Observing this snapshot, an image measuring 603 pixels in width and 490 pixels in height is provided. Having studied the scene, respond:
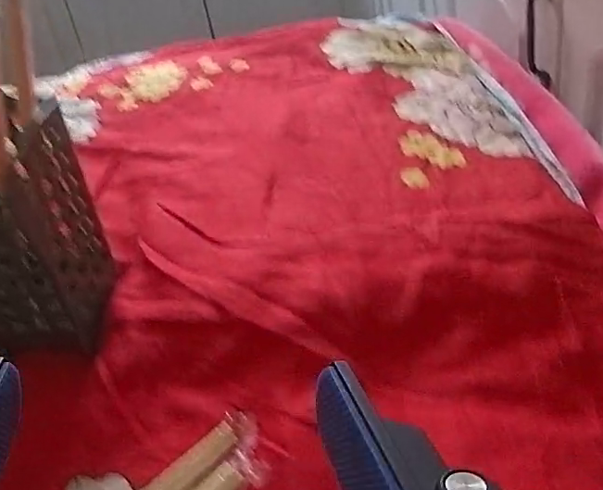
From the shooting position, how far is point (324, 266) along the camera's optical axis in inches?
11.58

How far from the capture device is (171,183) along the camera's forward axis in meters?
0.393

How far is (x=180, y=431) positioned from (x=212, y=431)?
15 mm

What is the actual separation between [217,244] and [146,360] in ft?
0.285

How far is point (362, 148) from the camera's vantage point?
0.398 m

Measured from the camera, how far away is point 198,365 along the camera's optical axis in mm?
263

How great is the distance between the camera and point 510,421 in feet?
0.728

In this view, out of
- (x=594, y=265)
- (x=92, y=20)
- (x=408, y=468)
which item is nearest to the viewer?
(x=408, y=468)

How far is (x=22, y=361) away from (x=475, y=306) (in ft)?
0.781

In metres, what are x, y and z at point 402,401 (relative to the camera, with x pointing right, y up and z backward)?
(0.046, -0.067, -0.240)

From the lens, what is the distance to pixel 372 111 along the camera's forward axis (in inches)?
17.38

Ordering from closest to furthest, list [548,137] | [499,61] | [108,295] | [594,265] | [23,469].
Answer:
[23,469] → [594,265] → [108,295] → [548,137] → [499,61]

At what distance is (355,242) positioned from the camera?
1.016 ft

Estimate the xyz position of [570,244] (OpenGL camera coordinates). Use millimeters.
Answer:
(144, 0, -279)

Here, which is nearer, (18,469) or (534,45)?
(18,469)

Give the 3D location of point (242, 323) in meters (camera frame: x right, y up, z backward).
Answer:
(-0.028, -0.038, -0.272)

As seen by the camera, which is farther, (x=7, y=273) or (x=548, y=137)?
(x=548, y=137)

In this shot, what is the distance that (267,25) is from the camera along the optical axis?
5.387ft

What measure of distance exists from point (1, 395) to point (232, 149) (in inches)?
13.35

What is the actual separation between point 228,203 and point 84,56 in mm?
1503

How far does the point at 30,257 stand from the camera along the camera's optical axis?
0.798ft

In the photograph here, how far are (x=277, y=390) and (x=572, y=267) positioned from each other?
0.162 m

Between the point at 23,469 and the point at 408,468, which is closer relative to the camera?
the point at 408,468
